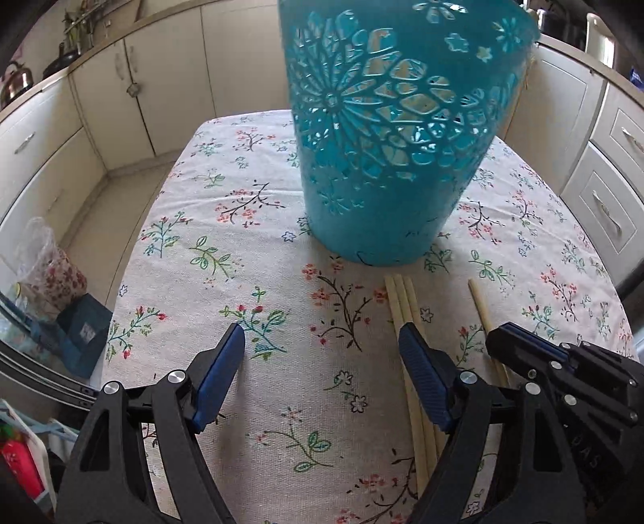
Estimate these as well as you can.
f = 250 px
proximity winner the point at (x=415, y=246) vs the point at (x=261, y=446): the point at (x=261, y=446)
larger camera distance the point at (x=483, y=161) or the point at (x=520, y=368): the point at (x=483, y=161)
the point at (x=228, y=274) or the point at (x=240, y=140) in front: the point at (x=228, y=274)
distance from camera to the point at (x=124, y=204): 33.5in
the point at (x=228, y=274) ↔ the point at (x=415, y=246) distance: 4.6in
